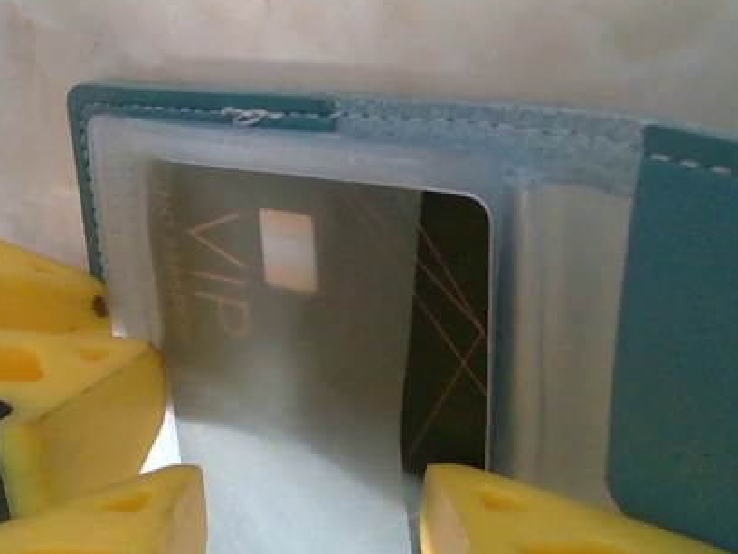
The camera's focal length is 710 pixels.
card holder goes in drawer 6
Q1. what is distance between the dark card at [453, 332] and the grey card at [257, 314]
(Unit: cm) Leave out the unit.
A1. 3.1

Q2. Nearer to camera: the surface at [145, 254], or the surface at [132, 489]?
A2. surface at [132, 489]

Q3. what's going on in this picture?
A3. a dark vip card sits in a clear plastic sleeve inside an open teal stitched holder, with yellow gripper fingers around the edge of the view.

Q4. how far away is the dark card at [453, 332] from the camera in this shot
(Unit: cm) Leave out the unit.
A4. 8.8

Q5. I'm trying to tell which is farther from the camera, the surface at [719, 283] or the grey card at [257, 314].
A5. grey card at [257, 314]

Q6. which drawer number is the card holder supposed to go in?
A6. drawer 6

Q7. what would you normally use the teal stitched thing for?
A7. holding and protecting cards

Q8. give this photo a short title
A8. vip card in a teal holder

